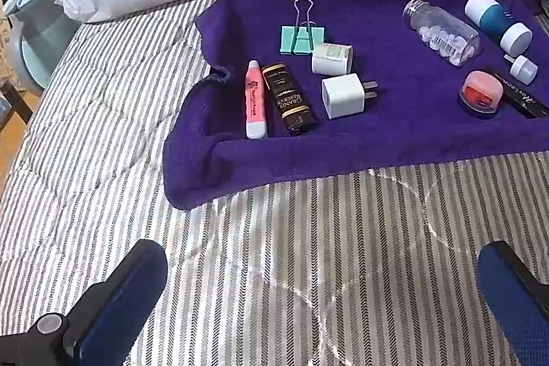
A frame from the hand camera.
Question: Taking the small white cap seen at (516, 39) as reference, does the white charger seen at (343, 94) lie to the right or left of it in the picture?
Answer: left

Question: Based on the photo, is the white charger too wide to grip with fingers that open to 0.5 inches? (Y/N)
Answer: Y

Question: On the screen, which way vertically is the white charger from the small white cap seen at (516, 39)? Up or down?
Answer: down

